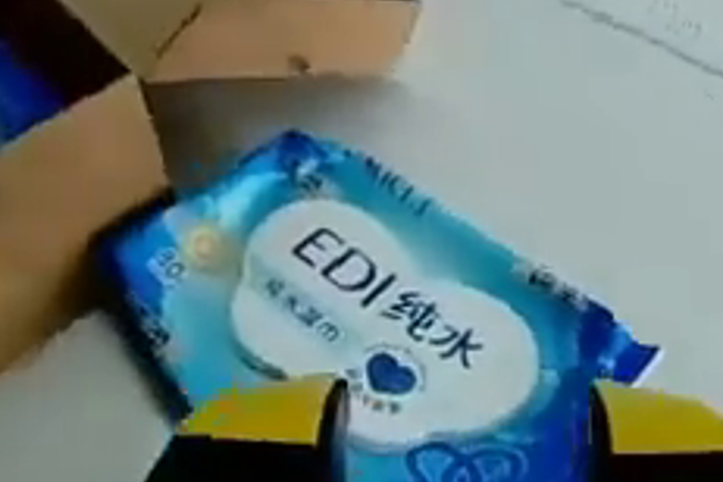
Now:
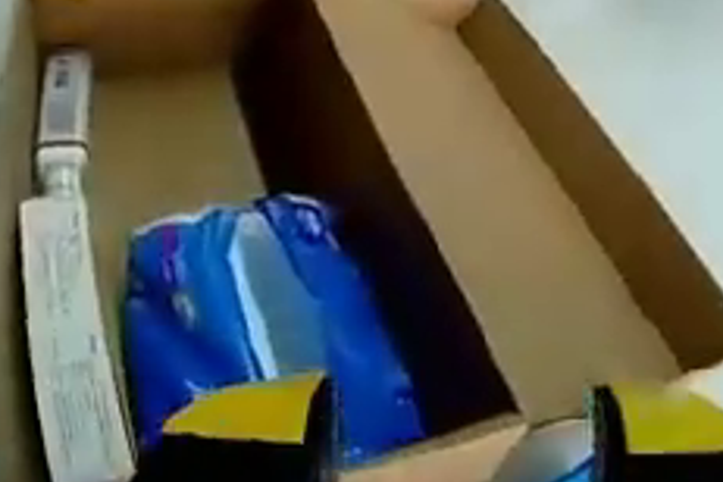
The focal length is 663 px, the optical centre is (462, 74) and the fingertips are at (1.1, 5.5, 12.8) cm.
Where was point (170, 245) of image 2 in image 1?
out of view
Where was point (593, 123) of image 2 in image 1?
out of view
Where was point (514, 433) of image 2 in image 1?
[131, 87]
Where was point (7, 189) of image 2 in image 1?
out of view
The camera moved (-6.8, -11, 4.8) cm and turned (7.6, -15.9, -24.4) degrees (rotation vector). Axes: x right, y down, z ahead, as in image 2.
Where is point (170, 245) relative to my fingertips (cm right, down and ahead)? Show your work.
Match in image 1: out of view, so can't triangulate
Depth ≈ 24.1 cm
Right of the camera ≈ -11.7 cm
Down from the camera ≈ 6.9 cm
Offset = (right, down, depth) - fingertips = (-11.7, 6.9, 24.1) - (1.1, 5.5, 12.8) = (-12.8, 1.4, 11.3) cm
Between the fingers? no
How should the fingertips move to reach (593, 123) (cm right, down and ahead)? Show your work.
Match in image 1: out of view, so can't triangulate
Depth ≈ 37.9 cm
Right of the camera = (x - centre x) × depth / focal length = (593 - 462) × 37.9 / 663 = 7.5 cm
Down from the camera = (y - centre y) × depth / focal length = (123 - 74) × 37.9 / 663 = 2.8 cm
Offset = (right, down, depth) - fingertips = (7.5, 2.8, 37.9) - (1.1, 5.5, 12.8) = (6.4, -2.7, 25.1) cm
Between the fingers? no
